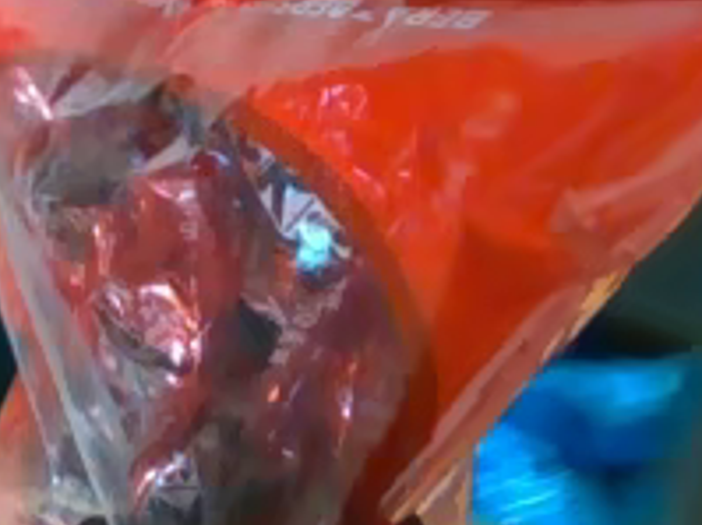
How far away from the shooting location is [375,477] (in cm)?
8.3

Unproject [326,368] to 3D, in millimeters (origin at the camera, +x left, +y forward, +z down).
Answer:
(2, 84, 8)

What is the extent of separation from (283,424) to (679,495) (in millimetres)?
243

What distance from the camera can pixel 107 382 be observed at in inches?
3.48

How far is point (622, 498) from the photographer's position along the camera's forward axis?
303mm

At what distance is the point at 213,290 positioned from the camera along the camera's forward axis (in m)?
0.087

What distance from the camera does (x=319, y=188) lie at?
8.7 cm

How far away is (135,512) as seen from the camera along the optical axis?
0.276 ft

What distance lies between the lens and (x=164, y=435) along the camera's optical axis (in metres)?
0.085

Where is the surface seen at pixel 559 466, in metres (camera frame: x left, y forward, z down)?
(-0.052, 0.303, 0.052)

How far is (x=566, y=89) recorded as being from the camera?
89 millimetres

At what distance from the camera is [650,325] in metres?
0.307

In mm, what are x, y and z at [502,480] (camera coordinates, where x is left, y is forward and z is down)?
(-39, 310, 57)
